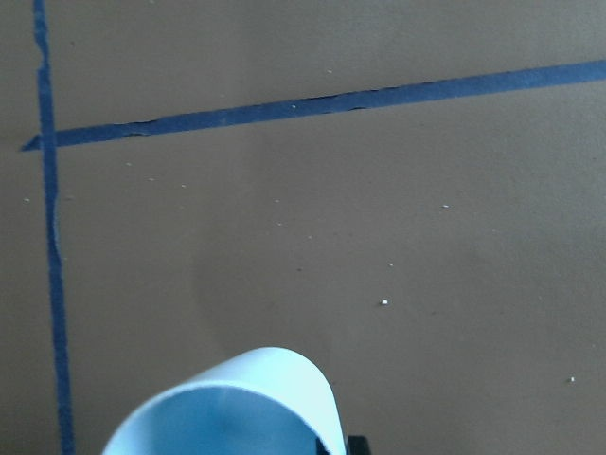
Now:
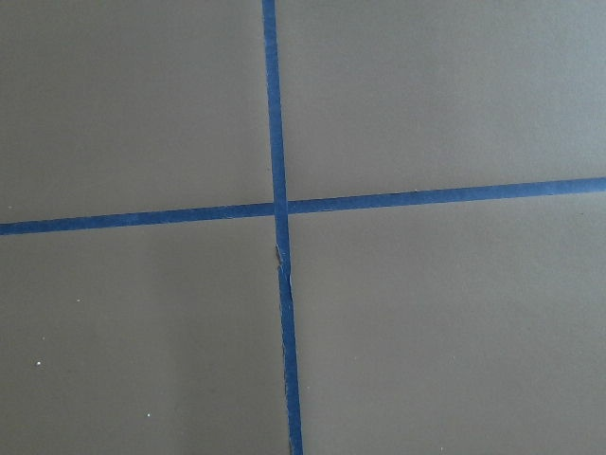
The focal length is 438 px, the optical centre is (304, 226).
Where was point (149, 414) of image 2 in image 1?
[569, 377]
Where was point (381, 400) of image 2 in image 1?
out of view
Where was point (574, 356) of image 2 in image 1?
out of view
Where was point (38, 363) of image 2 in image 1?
[384, 302]
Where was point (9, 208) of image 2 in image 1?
[330, 75]
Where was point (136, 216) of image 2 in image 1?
[538, 75]
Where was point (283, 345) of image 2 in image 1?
out of view
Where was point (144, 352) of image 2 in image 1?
[558, 281]
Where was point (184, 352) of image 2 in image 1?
out of view
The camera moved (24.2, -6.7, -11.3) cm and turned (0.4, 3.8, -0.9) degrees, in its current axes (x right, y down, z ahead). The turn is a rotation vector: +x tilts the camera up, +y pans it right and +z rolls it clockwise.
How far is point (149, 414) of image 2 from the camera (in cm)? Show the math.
Match in image 1: (569, 377)
Lens distortion: small
Corrected for the turn = (569, 377) rotated by (-0.4, -3.8, 0.9) degrees = (529, 379)
Parallax in x = 529 - 149 = 380 px
Pixels from centre = 529 - 304 = 225 px
Depth = (focal length * move right - pixels from centre * move ahead) / parallax = (438 * 24.2 - 225 * (-11.3)) / 380 = (10599.6 - (-2542.5)) / 380 = 13142.1 / 380 = 34.6 cm
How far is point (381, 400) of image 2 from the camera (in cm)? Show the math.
Match in image 1: out of view, so can't triangulate
Estimated depth: about 33.0 cm
